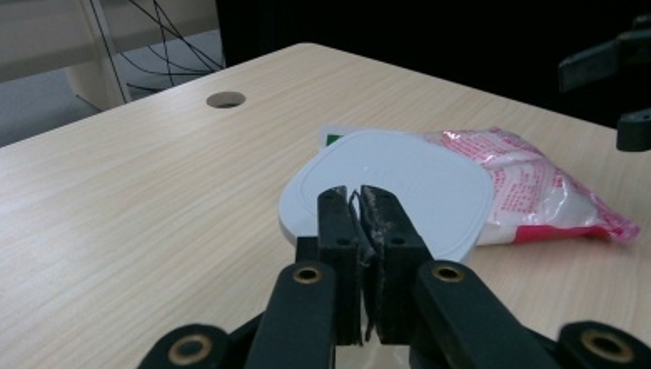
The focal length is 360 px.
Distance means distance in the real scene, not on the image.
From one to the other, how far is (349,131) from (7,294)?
320mm

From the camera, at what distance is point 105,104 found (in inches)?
63.45

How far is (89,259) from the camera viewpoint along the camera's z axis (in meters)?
0.26

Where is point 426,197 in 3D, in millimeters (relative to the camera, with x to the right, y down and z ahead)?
(38, 5, 138)

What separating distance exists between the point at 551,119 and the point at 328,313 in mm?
489

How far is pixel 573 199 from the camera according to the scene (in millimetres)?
265

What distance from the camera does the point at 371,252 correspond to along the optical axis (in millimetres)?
86

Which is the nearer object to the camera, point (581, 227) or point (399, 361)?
point (399, 361)

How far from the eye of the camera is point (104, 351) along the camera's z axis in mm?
206

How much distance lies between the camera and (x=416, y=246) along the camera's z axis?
0.08 m

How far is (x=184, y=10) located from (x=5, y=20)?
0.61 metres

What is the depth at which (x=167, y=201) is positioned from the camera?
1.014 feet

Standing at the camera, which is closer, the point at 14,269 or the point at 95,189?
the point at 14,269

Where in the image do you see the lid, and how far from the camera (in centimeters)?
(406, 177), 15.1 centimeters

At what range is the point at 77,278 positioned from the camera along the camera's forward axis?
24.5cm

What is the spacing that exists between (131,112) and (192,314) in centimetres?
30.6

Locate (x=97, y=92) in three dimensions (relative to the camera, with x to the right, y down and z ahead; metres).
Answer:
(-0.999, -0.403, 1.585)

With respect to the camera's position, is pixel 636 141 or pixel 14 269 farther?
pixel 14 269
